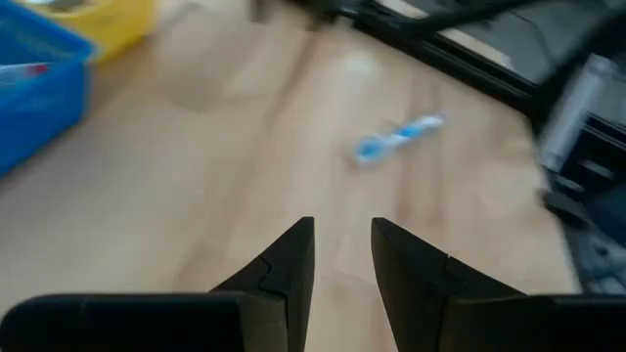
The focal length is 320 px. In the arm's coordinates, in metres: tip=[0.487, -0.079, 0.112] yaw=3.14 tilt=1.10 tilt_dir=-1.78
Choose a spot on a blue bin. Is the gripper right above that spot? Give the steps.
Blue bin: at (44, 103)
Spot straight below the gripper: (264, 325)
Offset right in the picture ≈ -0.150 m
Offset up in the picture ≈ 0.094 m
Picture right, in the arm's axes = (cos(yaw), sin(yaw)) = (cos(3.14), sin(3.14)) = (-1.000, 0.002)
Picture up, in the arm's axes = (-sin(yaw), cos(yaw)) = (-0.002, -1.000)
Move = offset right * picture right + offset up * picture up = -0.150 * (-1.000, 0.002) + 0.094 * (-0.002, -1.000) = (0.150, -0.094) m
Target = tip + move = (0.487, -0.079) + (0.150, -0.094) = (0.637, -0.173) m
Distance to move = sqrt(0.150^2 + (-0.094)^2) = 0.177 m
Lined up (within 0.02 m)? 0.177 >= 0.02, so no
